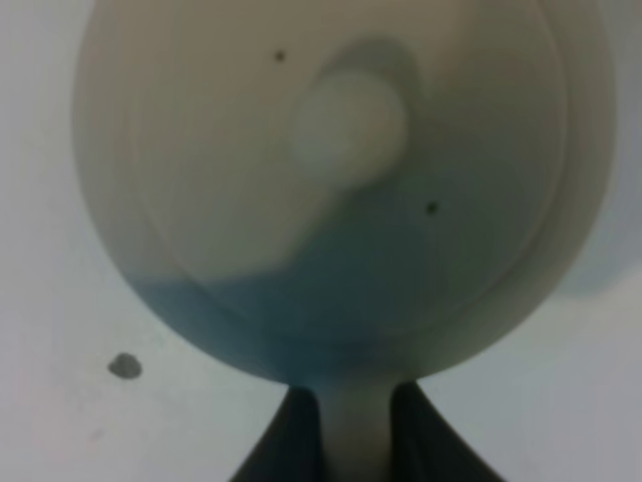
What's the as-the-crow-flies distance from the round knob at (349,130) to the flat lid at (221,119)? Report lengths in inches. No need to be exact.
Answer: 1
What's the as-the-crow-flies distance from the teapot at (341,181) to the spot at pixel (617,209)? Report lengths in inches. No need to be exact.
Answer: 3
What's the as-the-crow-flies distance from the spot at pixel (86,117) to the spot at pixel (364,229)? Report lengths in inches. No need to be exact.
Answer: 3
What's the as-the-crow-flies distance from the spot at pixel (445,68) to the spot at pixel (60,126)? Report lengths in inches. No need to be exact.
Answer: 4
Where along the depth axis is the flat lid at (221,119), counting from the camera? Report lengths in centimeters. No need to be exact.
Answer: 14
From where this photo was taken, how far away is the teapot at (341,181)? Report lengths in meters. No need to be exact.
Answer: 0.14
